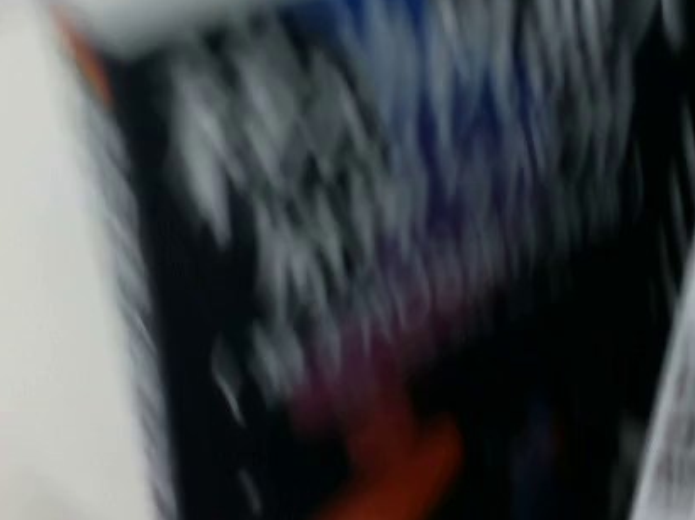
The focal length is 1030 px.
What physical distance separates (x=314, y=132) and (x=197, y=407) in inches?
2.70

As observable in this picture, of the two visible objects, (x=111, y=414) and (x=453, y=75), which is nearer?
(x=453, y=75)

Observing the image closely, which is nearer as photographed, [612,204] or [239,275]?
[239,275]

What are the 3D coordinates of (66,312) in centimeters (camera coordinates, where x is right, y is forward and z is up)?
(-12.3, 45.5, -2.3)

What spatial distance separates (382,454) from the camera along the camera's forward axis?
0.282m

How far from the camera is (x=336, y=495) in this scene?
0.279 metres

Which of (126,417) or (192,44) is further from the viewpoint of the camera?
(126,417)

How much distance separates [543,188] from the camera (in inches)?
10.58

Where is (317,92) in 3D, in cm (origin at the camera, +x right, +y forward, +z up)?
(-0.6, 20.7, 3.4)

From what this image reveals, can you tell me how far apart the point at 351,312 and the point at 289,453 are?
0.042 m

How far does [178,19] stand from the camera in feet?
0.597

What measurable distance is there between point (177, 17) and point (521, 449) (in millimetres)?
195

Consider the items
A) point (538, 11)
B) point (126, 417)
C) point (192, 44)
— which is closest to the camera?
point (192, 44)

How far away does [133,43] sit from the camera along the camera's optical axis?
176 mm

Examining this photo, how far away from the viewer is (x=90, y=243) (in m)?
0.484

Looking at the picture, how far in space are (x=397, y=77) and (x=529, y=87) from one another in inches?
1.71

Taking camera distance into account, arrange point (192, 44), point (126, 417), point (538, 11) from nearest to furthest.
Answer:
point (192, 44)
point (538, 11)
point (126, 417)

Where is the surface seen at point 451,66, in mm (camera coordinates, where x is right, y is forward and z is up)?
(23, 228, 43)

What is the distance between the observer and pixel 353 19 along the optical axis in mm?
205

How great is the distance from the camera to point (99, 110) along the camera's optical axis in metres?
0.182

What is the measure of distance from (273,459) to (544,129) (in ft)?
0.352

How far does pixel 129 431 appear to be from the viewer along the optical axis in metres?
0.418
